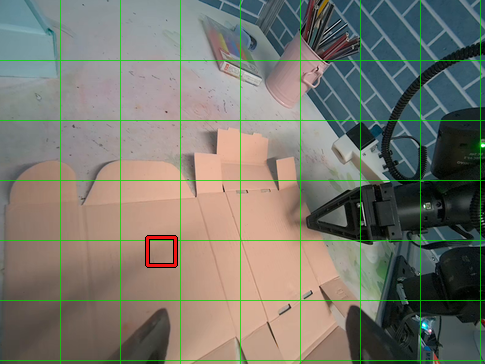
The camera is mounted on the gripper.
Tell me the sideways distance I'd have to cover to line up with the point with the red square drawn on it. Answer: Left: 87 mm
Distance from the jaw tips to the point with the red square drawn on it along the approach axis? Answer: About 90 mm
